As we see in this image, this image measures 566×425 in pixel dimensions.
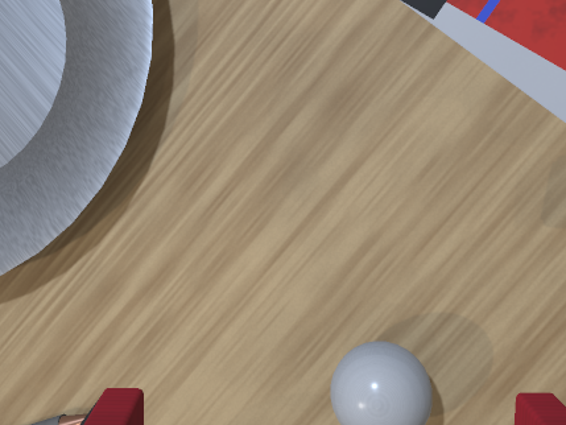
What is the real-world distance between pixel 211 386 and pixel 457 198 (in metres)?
0.101

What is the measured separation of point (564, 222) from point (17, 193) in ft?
0.594

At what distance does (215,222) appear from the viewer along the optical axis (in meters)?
0.216

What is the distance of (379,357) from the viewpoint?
0.179m

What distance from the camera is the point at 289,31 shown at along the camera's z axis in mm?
214

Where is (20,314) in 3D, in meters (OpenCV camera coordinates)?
(-0.095, 0.037, 0.229)

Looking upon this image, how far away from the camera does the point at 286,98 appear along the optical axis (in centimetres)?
21.3

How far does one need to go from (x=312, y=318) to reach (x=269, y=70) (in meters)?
0.085

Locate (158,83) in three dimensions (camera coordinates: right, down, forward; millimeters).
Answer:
(-44, -46, 223)

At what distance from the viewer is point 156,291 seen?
0.718 feet

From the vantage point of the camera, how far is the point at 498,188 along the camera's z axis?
197 mm

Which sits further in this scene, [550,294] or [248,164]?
[248,164]

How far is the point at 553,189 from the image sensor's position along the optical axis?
194 mm

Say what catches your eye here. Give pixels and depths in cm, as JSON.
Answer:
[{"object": "ball", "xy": [381, 393], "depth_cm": 17.3}]

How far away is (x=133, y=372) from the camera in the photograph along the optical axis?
0.718ft

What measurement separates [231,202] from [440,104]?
0.076 m
